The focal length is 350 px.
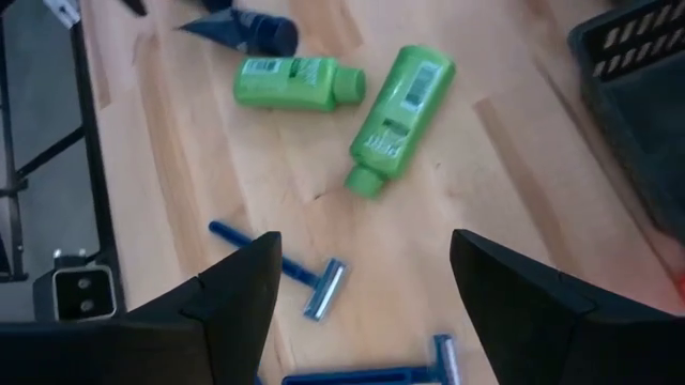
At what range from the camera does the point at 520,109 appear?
0.689ft

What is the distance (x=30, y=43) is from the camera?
203.5 centimetres

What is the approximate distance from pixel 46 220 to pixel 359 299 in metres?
2.071

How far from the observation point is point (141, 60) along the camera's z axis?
1.123ft

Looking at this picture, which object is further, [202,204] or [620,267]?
[202,204]

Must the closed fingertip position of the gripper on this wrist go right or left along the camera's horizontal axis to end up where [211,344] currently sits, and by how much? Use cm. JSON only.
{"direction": "left", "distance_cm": 3.3}

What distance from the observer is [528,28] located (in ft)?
0.707

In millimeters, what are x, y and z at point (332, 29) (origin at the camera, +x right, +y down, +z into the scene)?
(-7, -124, 267)

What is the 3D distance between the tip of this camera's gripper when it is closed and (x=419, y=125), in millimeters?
123

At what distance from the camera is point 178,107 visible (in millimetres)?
313

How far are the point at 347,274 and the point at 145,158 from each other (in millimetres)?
220

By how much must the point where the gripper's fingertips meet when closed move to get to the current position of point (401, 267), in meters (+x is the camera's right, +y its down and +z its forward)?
(0.028, 0.030, 0.111)

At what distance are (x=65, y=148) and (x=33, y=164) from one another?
26.7 cm

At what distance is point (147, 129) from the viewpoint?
323 mm

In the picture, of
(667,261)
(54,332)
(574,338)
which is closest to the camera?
(54,332)

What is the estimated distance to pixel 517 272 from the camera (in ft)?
0.252

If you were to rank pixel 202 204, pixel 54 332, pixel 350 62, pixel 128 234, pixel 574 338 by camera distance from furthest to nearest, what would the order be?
pixel 128 234, pixel 202 204, pixel 350 62, pixel 574 338, pixel 54 332

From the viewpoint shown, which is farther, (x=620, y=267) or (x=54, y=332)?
(x=620, y=267)

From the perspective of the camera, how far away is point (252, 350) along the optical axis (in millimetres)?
80

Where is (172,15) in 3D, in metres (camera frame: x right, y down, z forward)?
(-0.164, -0.171, 0.337)

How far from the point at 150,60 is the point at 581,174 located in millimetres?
371

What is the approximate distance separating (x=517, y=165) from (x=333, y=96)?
0.408 feet

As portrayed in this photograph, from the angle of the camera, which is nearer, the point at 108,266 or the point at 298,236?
the point at 298,236

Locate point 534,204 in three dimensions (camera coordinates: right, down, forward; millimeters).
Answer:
(111, 8, 199)

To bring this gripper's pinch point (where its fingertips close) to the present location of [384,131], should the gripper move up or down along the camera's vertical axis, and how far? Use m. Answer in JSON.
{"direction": "up", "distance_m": 0.055}

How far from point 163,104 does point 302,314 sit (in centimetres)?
23.0

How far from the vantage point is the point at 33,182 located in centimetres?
179.7
